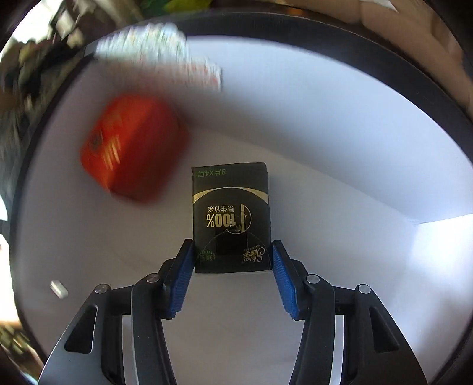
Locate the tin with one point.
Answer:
(133,148)

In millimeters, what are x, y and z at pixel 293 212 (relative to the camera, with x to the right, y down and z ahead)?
(45, 11, 131)

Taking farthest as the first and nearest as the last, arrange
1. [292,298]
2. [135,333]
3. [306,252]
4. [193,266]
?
[306,252] > [193,266] > [292,298] > [135,333]

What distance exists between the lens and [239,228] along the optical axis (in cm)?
10.3

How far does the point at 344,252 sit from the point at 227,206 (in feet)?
0.320

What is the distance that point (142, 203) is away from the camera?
0.494 ft

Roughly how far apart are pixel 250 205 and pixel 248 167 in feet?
0.076

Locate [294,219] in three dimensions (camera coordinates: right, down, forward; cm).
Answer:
(4.5, 1.7, 13.0)

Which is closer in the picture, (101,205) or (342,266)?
(342,266)

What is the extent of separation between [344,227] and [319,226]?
0.022 meters

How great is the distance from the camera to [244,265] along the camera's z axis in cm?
9.8

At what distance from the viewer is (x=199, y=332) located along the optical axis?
0.118 m

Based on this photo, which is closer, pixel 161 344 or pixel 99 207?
pixel 161 344

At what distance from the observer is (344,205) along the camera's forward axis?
12.5 cm

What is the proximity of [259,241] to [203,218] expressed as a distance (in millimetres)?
36

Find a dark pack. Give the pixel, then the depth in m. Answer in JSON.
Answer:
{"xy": [231, 219], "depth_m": 0.106}

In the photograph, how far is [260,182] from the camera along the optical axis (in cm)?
10.9

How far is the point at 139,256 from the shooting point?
14.0cm

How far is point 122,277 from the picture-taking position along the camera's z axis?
13.8 centimetres
